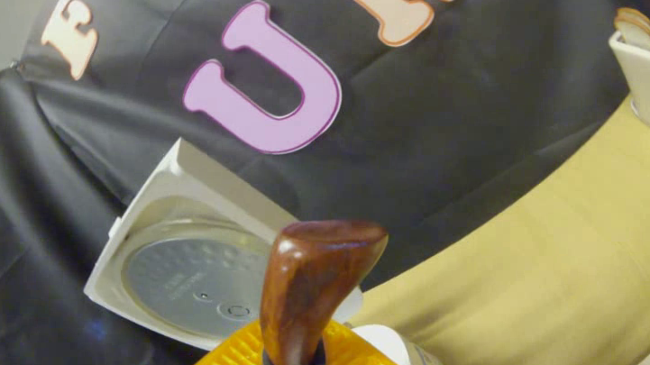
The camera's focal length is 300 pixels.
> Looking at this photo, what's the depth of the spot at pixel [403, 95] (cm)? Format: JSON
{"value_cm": 49.8}
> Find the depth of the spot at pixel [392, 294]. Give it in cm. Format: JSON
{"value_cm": 50.2}
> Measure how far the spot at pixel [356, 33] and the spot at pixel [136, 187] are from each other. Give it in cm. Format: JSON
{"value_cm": 63.0}
